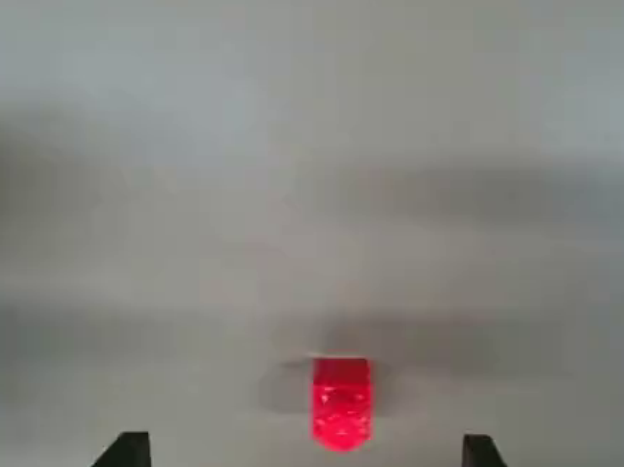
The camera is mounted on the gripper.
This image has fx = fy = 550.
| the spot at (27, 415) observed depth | 318 mm. |
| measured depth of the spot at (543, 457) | 304 mm. |
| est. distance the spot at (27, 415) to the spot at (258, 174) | 193 mm. |
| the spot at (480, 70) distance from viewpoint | 278 mm. |
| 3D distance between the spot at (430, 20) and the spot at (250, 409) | 228 mm. |
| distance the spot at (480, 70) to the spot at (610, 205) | 99 mm. |
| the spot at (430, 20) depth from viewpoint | 277 mm. |
